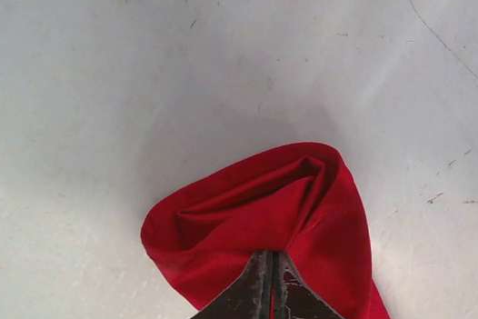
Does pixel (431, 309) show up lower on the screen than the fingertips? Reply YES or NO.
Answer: YES
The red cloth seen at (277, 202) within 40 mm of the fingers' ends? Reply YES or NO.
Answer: YES
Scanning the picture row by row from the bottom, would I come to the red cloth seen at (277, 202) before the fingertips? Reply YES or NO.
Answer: NO
